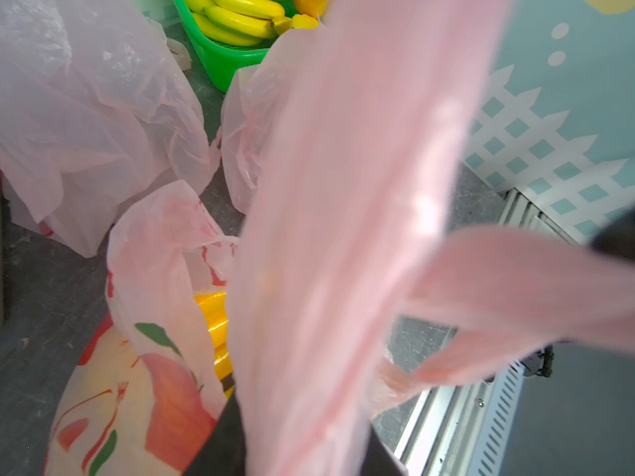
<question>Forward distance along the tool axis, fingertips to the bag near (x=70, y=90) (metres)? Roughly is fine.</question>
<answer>Roughly 0.16 m.</answer>
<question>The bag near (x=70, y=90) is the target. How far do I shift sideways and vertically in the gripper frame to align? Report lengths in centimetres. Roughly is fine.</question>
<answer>It's 17 cm to the left and 9 cm up.</answer>
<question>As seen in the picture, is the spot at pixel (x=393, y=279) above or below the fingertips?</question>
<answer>In the picture, the spot at pixel (x=393, y=279) is above the fingertips.</answer>
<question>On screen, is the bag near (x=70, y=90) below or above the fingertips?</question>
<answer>In the image, the bag near (x=70, y=90) is above the fingertips.</answer>
